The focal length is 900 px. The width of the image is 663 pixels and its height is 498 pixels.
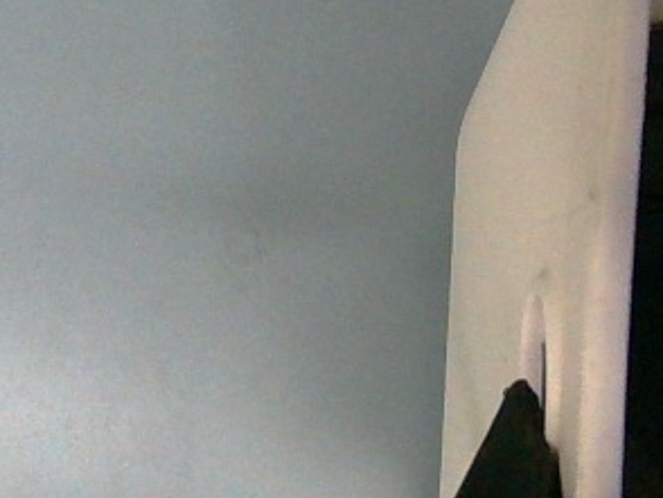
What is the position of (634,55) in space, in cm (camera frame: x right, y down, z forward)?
(2.4, -1.6, 7.0)

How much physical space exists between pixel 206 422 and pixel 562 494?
0.235 metres

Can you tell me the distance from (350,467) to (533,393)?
0.218m

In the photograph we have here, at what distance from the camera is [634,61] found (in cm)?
7.0

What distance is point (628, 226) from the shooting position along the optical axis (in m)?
0.070

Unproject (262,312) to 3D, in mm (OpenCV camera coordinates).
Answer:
(-22, 21, 306)

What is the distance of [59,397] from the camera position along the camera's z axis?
0.307 meters

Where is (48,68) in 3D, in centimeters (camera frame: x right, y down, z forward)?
(-9.3, -6.0, 31.4)

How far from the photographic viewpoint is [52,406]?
307mm

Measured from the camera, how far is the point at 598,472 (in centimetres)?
7.0

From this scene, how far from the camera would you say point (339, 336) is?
305 mm

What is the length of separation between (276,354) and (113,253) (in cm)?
6.3

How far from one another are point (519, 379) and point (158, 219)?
22.7 centimetres

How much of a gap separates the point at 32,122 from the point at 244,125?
69 mm

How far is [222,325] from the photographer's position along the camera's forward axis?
30.7 cm

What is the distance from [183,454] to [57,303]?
65 millimetres

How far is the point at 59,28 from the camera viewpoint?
1.031 feet

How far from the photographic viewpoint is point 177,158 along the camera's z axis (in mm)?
311
